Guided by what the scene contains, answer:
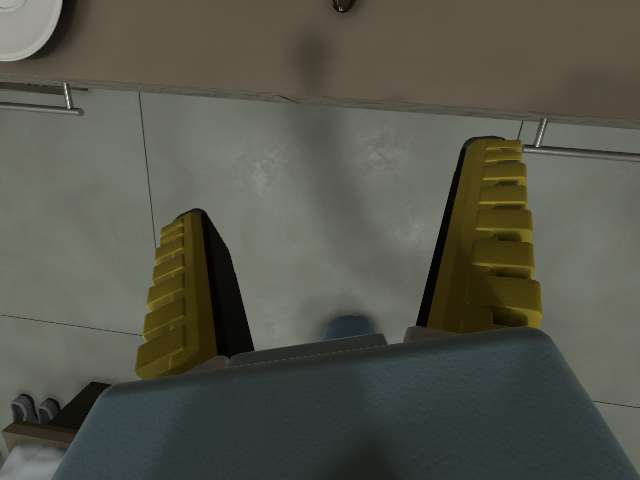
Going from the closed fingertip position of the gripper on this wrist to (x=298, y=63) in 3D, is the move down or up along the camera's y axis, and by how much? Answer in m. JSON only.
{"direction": "up", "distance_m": 0.137}

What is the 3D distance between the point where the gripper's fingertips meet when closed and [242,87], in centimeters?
20.5

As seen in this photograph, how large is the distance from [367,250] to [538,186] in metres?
0.57

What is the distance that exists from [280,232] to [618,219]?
1.08 meters

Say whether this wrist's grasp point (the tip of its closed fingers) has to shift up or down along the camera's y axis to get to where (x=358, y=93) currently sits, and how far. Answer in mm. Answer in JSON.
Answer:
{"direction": "up", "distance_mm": 112}

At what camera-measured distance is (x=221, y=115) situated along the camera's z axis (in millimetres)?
1036

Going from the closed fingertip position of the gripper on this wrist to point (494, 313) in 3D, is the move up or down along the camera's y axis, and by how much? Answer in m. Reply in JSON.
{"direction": "down", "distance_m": 0.030}

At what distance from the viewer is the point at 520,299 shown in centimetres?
6.1

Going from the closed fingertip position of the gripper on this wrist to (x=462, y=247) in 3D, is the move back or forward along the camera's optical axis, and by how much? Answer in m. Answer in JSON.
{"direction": "back", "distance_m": 0.063}

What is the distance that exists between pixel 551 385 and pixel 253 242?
1.17 m

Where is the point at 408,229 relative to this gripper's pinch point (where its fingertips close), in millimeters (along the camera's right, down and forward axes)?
(297, -20, 948)

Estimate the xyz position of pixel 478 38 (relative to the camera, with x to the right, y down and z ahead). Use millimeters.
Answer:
(126, -160, 254)

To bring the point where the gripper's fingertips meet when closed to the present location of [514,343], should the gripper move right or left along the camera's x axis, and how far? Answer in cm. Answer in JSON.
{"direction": "right", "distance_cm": 2.3}

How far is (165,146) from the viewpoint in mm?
1093

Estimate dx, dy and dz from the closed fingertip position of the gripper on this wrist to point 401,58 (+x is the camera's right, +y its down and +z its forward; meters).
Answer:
(0.063, -0.135, 0.125)

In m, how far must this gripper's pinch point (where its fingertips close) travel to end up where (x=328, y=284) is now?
1.07

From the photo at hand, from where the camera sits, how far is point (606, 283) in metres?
1.07

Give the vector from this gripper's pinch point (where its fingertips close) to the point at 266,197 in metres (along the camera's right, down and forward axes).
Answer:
(-0.191, -0.132, 0.970)

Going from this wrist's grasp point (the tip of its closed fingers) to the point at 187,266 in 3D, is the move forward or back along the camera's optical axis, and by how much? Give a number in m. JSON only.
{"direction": "back", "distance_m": 0.034}

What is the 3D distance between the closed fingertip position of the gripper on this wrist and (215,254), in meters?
0.05
